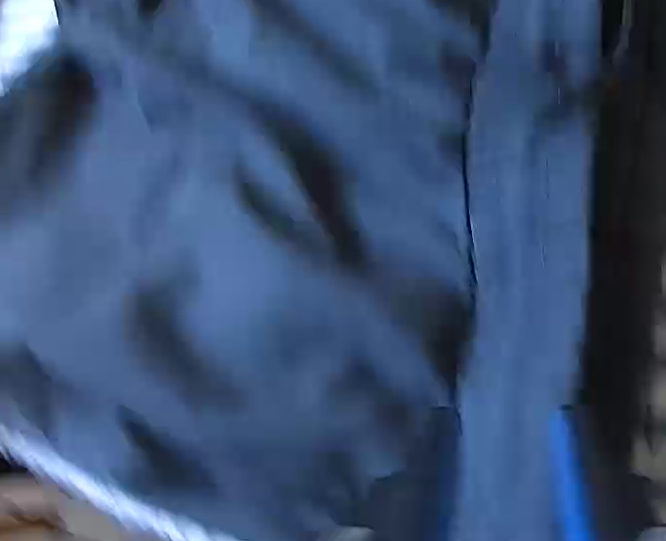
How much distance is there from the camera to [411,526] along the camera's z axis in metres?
0.08

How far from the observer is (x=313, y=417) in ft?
0.67

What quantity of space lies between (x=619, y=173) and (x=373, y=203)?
8.6cm

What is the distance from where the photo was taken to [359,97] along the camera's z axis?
8.97 inches

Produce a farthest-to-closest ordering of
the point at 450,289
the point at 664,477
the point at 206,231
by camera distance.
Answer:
the point at 206,231, the point at 450,289, the point at 664,477

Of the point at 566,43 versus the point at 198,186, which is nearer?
the point at 566,43

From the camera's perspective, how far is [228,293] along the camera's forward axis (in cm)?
22.7

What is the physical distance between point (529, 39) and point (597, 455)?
0.520 ft

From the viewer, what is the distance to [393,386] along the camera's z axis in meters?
0.20

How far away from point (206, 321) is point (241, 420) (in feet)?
0.13

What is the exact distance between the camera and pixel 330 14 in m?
0.24

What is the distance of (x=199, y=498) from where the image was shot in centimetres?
21.2

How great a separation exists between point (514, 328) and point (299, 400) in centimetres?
7.6

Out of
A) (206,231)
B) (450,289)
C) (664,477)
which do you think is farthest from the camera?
(206,231)

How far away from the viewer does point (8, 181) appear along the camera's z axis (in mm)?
295

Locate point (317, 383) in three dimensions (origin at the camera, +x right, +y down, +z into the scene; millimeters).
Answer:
(-6, 37, 206)

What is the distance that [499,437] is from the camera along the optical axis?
17.2 cm

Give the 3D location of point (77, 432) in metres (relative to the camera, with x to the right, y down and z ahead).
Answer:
(-0.110, 0.065, 0.235)

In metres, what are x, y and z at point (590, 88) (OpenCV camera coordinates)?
(0.082, -0.061, 0.184)

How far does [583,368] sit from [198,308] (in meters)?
0.14

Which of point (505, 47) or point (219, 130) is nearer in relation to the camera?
point (505, 47)

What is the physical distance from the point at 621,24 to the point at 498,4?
0.05 m
